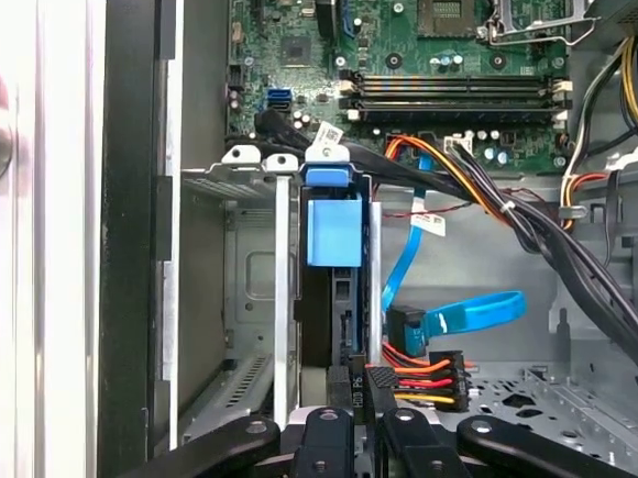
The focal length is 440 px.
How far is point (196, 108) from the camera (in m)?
0.236
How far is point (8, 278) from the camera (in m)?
0.336
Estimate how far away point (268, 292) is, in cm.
32.6
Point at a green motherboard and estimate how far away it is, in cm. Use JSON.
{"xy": [413, 6], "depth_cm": 31.5}
